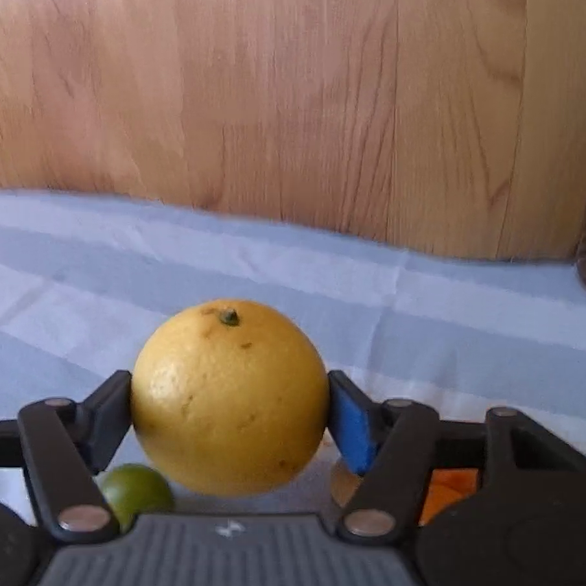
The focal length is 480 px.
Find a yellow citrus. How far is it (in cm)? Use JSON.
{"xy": [229, 398], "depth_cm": 10.9}
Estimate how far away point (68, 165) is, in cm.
46.6
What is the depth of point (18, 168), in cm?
49.5
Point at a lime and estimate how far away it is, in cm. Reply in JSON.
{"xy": [135, 487], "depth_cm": 14.1}
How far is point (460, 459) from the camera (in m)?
0.079
